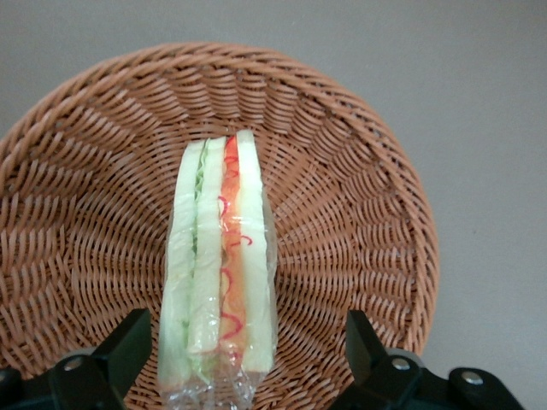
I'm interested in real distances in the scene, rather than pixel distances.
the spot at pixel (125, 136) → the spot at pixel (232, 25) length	0.113 m.
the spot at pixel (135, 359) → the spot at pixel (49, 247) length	0.142 m.
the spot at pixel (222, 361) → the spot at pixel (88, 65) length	0.224 m.
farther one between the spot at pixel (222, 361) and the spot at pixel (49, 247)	The spot at pixel (49, 247).
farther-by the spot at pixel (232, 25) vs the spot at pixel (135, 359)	0.112 m.
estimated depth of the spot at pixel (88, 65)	0.235 m.
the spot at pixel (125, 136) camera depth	0.226 m.
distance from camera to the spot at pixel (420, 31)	0.258 m.
